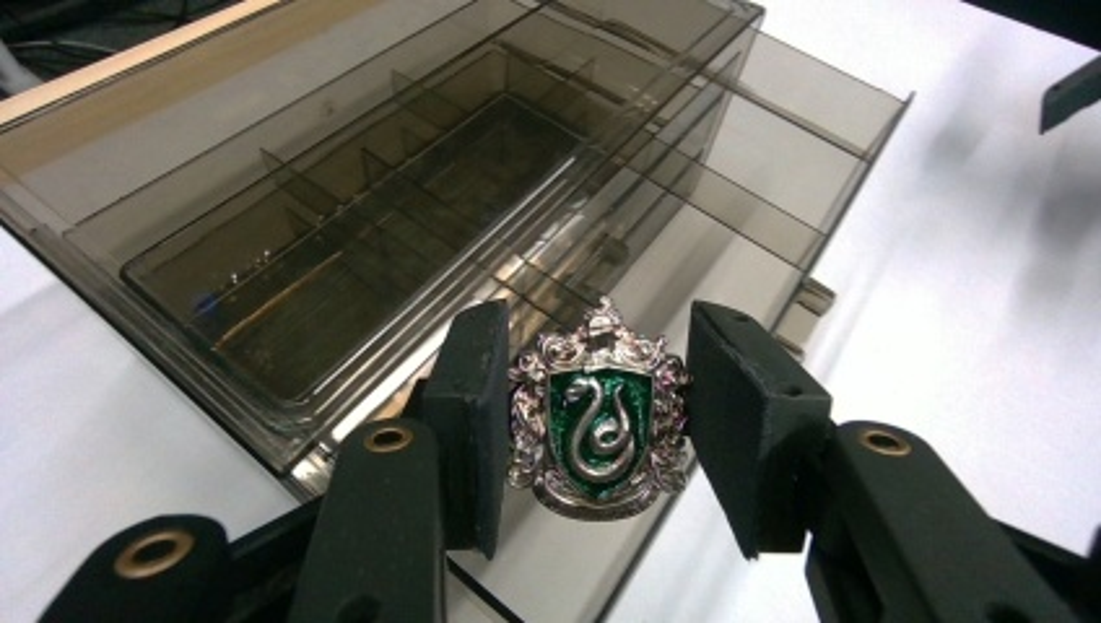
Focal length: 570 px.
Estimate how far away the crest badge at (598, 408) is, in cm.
9.1
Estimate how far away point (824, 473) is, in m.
0.070
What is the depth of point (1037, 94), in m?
0.401
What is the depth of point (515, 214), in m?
0.150
